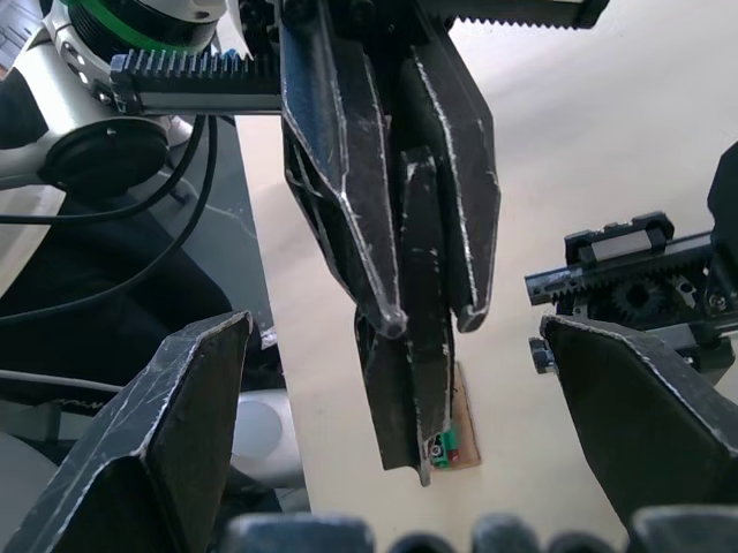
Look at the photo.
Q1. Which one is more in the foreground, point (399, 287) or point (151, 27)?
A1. Point (399, 287) is the nearer one.

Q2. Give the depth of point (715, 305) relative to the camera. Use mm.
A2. 133mm.

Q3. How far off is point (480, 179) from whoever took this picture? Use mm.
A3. 76mm, roughly.

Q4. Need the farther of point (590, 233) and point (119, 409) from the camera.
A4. Point (590, 233).

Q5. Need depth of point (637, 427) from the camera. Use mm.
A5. Close to 72mm.

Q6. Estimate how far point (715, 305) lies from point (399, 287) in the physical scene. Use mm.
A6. 117mm or so.

